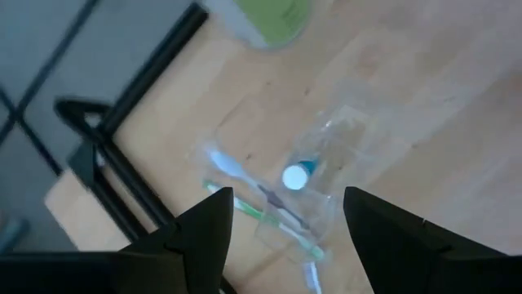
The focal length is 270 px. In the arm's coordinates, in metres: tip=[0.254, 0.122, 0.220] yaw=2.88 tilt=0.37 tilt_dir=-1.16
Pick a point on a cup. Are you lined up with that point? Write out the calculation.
Cup: at (317, 171)
Where the gripper would land: (314, 153)
Offset right in the image ≈ 0.004 m
Offset up in the image ≈ -0.022 m
Image right, in the arm's axes = (cos(yaw), sin(yaw)) = (cos(2.88), sin(2.88)) = (-0.966, 0.259)
Image up, in the arm's axes = (-sin(yaw), cos(yaw)) = (-0.259, -0.966)
Move = offset right × image right + offset up × image up = 0.004 × (-0.966, 0.259) + (-0.022) × (-0.259, -0.966) = (0.002, 0.022) m
Goal = tip + move = (0.254, 0.122) + (0.002, 0.022) = (0.256, 0.144) m
Distance to move = √(0.002² + 0.022²) = 0.022 m
Lined up (within 0.02 m)? 0.022 ≥ 0.02, so no
